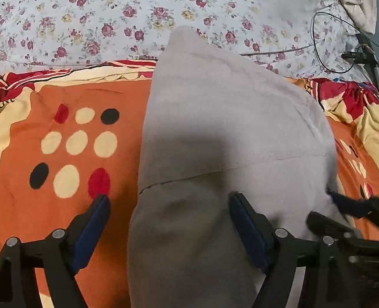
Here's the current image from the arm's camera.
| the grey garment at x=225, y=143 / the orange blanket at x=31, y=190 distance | 0.20m |
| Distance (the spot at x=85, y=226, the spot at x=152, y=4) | 0.39m |
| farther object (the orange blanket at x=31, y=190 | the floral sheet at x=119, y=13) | The floral sheet |
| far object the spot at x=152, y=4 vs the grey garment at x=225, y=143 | The spot at x=152, y=4 |
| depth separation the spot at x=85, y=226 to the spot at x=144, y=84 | 0.21m |
